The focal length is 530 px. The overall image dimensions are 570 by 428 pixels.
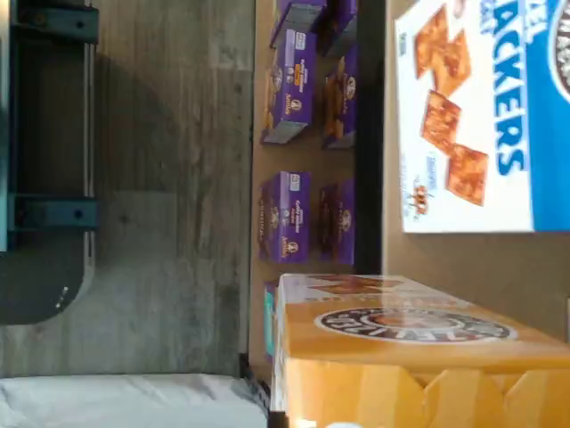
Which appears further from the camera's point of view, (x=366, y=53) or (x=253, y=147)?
(x=253, y=147)

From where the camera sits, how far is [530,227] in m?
0.23

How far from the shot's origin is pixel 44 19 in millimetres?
655

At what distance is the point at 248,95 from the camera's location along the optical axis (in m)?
1.08

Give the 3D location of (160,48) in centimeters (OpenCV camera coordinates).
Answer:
(-25.5, -33.7, 104.3)

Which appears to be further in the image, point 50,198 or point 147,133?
point 147,133

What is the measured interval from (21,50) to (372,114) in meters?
0.51

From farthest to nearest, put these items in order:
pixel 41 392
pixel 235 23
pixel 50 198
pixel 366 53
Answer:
pixel 235 23
pixel 41 392
pixel 50 198
pixel 366 53

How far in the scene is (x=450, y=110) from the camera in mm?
292

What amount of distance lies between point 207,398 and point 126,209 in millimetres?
379

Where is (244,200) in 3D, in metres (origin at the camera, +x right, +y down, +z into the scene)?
(-0.096, -0.047, 1.068)

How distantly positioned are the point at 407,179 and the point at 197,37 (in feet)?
2.72

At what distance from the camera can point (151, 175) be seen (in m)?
1.03

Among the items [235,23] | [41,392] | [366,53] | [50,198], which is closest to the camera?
[366,53]

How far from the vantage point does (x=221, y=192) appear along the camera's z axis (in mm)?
1059

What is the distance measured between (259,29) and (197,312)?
1.813 feet

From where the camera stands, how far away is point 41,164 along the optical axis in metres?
0.69

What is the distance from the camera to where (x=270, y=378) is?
3.254 feet

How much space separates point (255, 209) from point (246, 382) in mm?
322

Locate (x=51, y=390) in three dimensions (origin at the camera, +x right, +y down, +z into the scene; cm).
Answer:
(-42.5, 29.2, 95.2)

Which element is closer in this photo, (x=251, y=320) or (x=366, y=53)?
(x=366, y=53)

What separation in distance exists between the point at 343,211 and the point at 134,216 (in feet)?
1.34

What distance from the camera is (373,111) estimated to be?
0.39 metres
